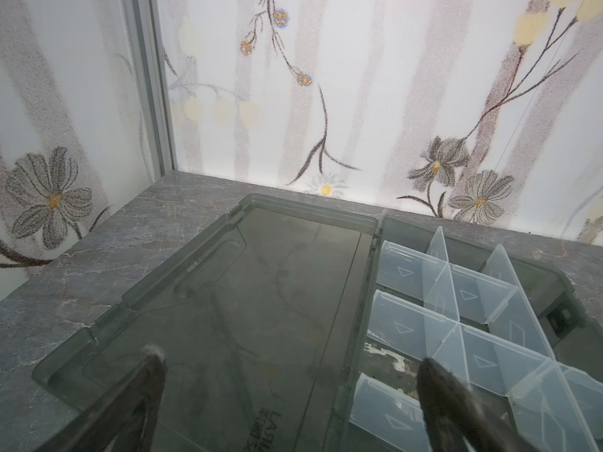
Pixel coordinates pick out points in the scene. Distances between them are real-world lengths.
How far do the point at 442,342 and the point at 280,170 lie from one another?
35.6 centimetres

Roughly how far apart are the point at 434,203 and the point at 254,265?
1.201 ft

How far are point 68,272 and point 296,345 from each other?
9.59 inches

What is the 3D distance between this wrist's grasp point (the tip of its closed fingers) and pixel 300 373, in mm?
126

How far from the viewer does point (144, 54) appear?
0.371 m

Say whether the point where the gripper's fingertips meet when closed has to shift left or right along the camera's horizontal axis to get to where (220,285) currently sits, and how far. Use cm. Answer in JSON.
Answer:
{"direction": "left", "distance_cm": 8.0}

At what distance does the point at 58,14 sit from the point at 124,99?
0.111 metres

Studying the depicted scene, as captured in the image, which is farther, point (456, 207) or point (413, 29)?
point (456, 207)

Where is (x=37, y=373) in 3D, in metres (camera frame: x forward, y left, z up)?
(0.168, 0.186, -0.097)

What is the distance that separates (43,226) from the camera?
27.8cm

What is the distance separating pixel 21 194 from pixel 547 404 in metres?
0.506

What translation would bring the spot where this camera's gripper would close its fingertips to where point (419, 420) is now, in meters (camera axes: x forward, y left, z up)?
(0.075, -0.082, -0.070)

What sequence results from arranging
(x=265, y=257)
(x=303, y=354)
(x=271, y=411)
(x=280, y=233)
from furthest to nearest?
(x=280, y=233) > (x=265, y=257) > (x=303, y=354) > (x=271, y=411)

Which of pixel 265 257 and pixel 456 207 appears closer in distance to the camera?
pixel 265 257

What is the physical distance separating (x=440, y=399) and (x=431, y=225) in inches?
16.57

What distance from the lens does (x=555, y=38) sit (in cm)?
35.6

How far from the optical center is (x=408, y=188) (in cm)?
47.3

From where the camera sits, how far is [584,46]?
36.0 cm

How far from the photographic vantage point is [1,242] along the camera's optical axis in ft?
0.794

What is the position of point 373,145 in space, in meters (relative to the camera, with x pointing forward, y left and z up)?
(0.440, -0.122, 0.130)

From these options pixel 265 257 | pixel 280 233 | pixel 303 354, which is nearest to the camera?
pixel 303 354

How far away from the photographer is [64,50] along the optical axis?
27.6 centimetres

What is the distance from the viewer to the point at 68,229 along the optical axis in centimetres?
30.4

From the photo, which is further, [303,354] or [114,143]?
[114,143]

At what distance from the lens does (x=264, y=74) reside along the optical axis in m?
0.394

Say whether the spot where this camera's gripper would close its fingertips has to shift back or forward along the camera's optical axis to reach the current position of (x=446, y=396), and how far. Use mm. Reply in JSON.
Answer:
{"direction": "back", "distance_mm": 20}

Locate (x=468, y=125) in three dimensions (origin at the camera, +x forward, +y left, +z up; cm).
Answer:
(41.6, -26.4, 15.0)
